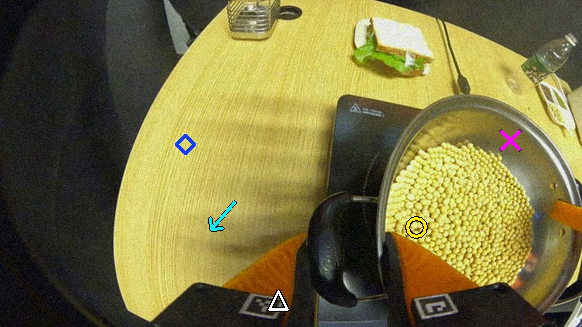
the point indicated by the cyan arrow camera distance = 24.0 centimeters
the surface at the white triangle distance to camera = 7.7 centimeters
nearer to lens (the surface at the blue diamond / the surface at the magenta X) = The surface at the magenta X
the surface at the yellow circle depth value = 16.5 centimeters
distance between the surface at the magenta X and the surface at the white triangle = 27.2 centimeters
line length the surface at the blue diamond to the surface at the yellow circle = 26.6 centimeters
